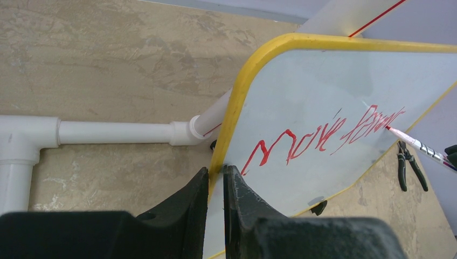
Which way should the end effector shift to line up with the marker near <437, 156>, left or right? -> right
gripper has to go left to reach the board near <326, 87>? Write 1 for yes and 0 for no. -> 0
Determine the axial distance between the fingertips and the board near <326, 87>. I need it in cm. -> about 3.5 cm
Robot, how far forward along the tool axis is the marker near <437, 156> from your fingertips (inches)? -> about 2.7 in
